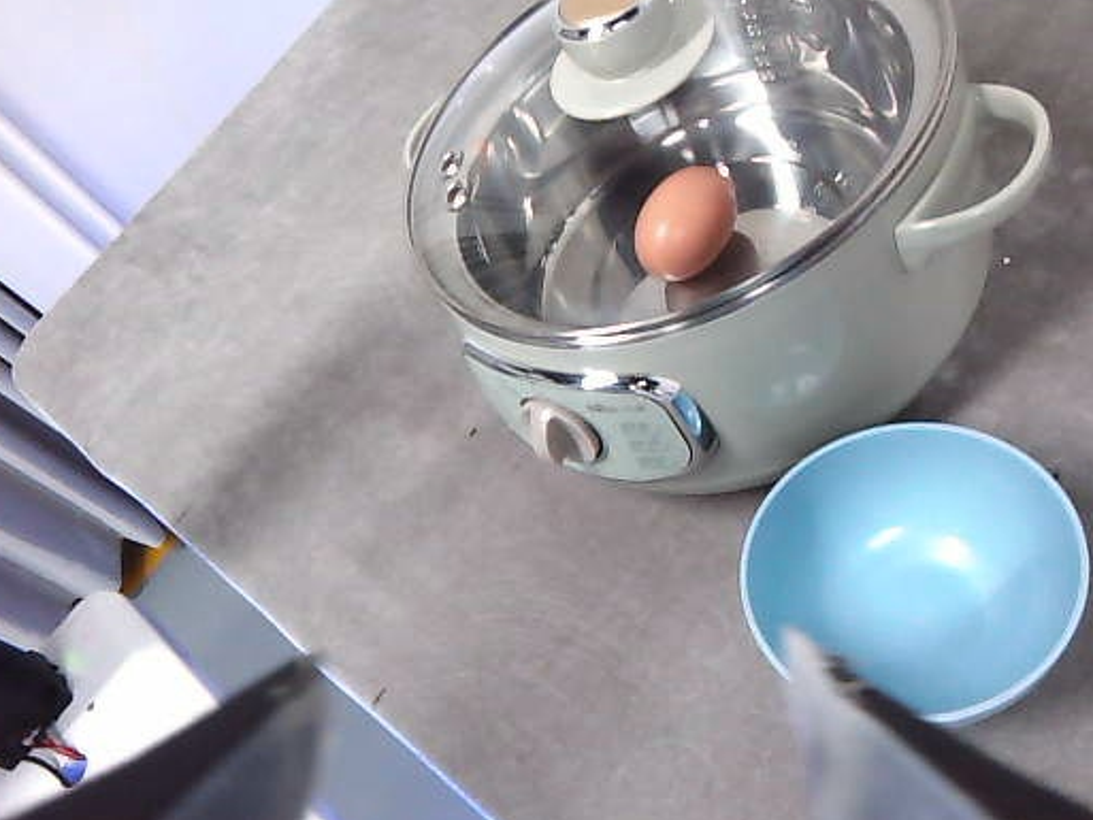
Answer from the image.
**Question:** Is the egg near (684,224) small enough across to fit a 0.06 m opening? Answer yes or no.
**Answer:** yes

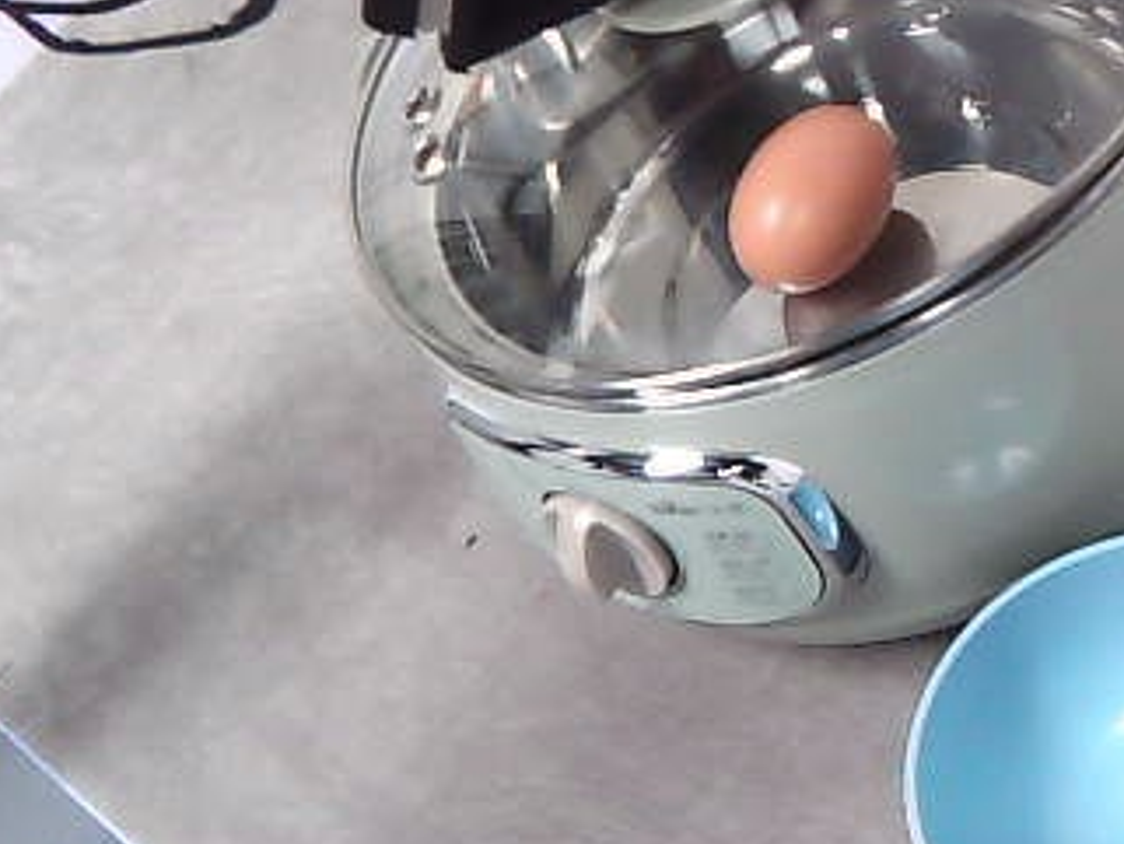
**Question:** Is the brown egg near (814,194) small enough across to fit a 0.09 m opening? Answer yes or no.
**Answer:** yes

